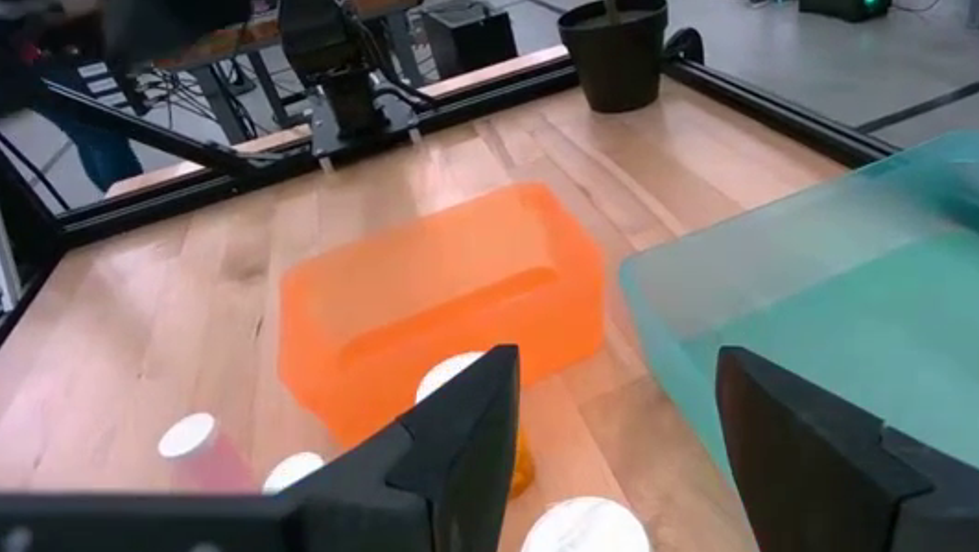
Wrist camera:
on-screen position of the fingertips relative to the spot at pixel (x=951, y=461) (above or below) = above
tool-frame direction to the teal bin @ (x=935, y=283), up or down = down
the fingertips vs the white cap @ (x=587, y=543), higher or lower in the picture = higher
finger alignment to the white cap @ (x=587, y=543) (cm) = 0.3 left; 10.3 down
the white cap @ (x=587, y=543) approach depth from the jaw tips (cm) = 6.2
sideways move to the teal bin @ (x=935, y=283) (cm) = 21.2 right
